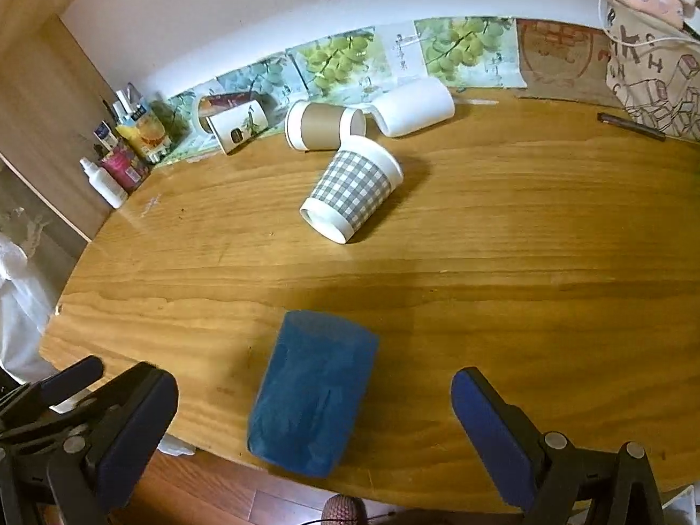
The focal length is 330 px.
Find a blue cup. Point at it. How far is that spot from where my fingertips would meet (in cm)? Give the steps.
Where the fingertips would meet: pixel (319, 367), depth ≈ 12.9 cm
Blue cup: pixel (313, 392), depth ≈ 19.5 cm
Ahead = object depth - fingertip depth = 19.5 - 12.9 = 6.6 cm
Right of the fingertips ≈ -0.3 cm
Down from the fingertips ≈ 3.5 cm
Distance = √(ahead² + right² + down²) = √(6.6² + (-0.3)² + 3.5²) = 7.5 cm
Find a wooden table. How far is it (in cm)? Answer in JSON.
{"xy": [525, 272], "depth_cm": 23.1}
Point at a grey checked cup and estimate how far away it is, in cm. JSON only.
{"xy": [351, 189], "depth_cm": 27.7}
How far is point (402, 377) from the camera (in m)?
0.23
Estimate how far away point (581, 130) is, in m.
0.28
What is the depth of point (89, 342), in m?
0.39
